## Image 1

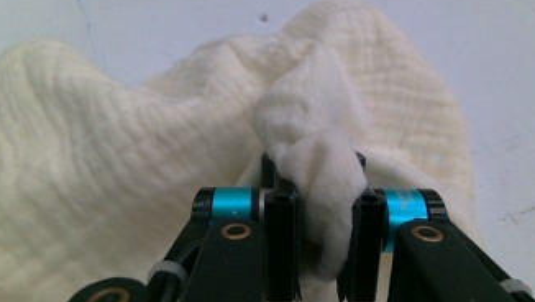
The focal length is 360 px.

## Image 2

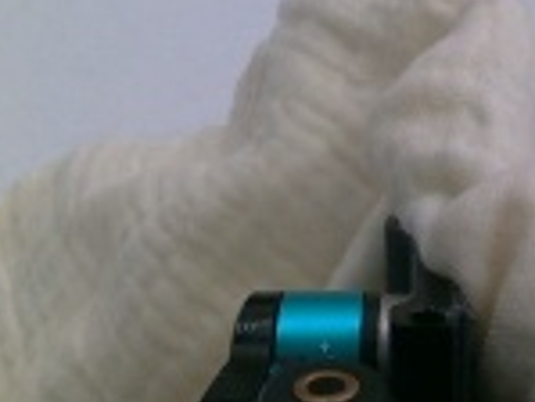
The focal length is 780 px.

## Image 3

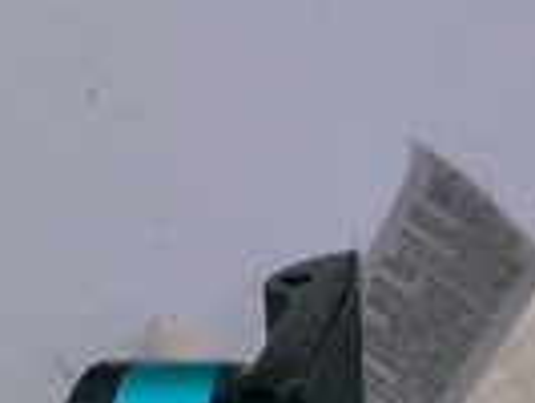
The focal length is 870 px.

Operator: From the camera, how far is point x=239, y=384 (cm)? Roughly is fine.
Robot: ~8 cm
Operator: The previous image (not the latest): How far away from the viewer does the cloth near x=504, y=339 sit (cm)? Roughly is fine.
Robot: ~8 cm
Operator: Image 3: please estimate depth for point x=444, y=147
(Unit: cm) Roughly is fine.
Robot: ~21 cm
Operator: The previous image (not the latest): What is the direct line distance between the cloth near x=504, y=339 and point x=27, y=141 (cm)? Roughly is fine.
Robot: ~19 cm
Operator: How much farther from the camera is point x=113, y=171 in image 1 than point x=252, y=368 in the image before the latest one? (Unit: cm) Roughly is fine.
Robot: 4 cm
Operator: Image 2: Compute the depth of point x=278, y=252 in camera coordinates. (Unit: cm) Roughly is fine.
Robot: ~13 cm
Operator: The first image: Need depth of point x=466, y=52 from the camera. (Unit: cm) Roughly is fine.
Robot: ~21 cm
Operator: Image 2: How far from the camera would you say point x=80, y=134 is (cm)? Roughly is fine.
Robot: ~25 cm
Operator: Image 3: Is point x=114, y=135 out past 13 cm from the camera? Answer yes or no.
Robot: Yes
